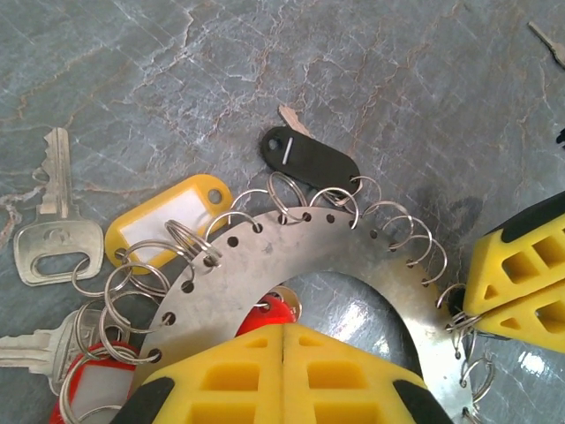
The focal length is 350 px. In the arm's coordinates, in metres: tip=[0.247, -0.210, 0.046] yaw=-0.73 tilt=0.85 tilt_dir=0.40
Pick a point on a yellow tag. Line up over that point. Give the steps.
Yellow tag: pixel (200, 198)
Going straight down, the gripper lands at: (238, 336)
Error right in the picture ≈ -0.016 m
Error up in the picture ≈ 0.050 m
Picture right, in the arm's axes = (cos(yaw), sin(yaw)) = (cos(-0.73), sin(-0.73)) = (0.745, -0.667)
Picture up, in the arm's axes = (-sin(yaw), cos(yaw)) = (0.667, 0.745)
Move = error right × picture right + error up × picture up = -0.016 × (0.745, -0.667) + 0.050 × (0.667, 0.745) = (0.021, 0.048) m
Goal = tip + move = (0.247, -0.210) + (0.021, 0.048) = (0.268, -0.162) m
Length of the move = √(0.021² + 0.048²) = 0.052 m
Lined up already (within 0.02 m)? 0.052 ≥ 0.02, so no
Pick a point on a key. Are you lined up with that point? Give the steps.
Key: pixel (59, 231)
Going straight down, the gripper lands at: (238, 336)
Error right in the picture ≈ -0.061 m
Error up in the picture ≈ 0.034 m
Picture right, in the arm's axes = (cos(yaw), sin(yaw)) = (cos(-0.73), sin(-0.73)) = (0.745, -0.667)
Picture up, in the arm's axes = (-sin(yaw), cos(yaw)) = (0.667, 0.745)
Move = error right × picture right + error up × picture up = -0.061 × (0.745, -0.667) + 0.034 × (0.667, 0.745) = (-0.023, 0.066) m
Goal = tip + move = (0.247, -0.210) + (-0.023, 0.066) = (0.224, -0.144) m
Length of the move = √((-0.023)² + 0.066²) = 0.070 m
Lined up (within 0.02 m)? 0.070 ≥ 0.02, so no
